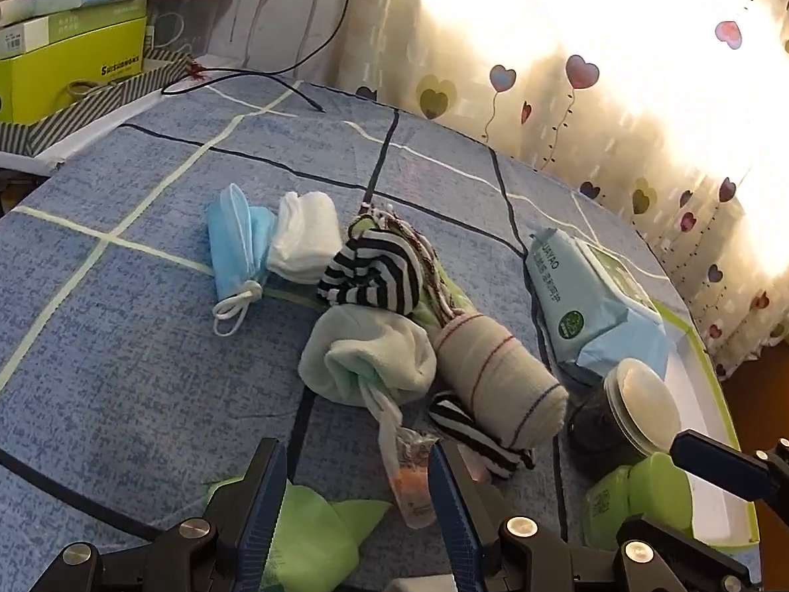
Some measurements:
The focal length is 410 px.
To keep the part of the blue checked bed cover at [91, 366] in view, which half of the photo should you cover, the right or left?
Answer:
right
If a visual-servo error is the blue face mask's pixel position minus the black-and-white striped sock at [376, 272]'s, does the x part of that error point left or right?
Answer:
left
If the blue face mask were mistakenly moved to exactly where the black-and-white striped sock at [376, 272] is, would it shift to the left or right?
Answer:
right
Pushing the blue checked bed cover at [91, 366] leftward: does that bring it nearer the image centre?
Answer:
no
